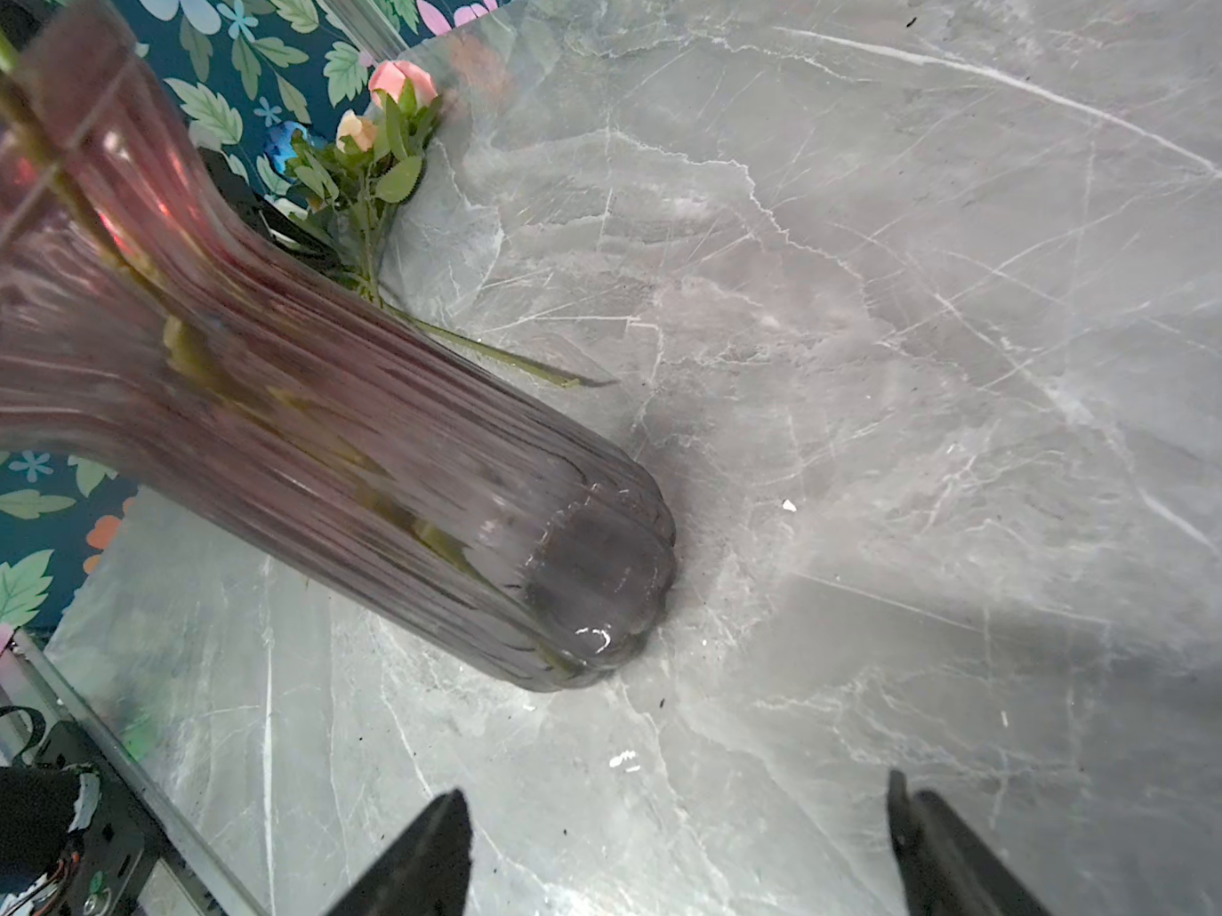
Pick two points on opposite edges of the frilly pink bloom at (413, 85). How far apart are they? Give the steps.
Physical size ~ 6.2 cm
Opposite edges: (374, 71), (436, 94)
Size in the image = sqrt((436 - 374)**2 + (94 - 71)**2) = 66 px
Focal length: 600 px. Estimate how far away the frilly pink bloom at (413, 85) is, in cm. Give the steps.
Depth = focal length * physical size / size in the image = 600 * 6.2 / 66 = 56.4 cm
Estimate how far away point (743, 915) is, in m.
0.191
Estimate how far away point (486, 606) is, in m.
0.190
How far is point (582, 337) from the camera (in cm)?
34.7
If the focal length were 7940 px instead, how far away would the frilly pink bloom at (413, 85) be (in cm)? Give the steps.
Depth = focal length * physical size / size in the image = 7940 * 6.2 / 66 = 745.9 cm
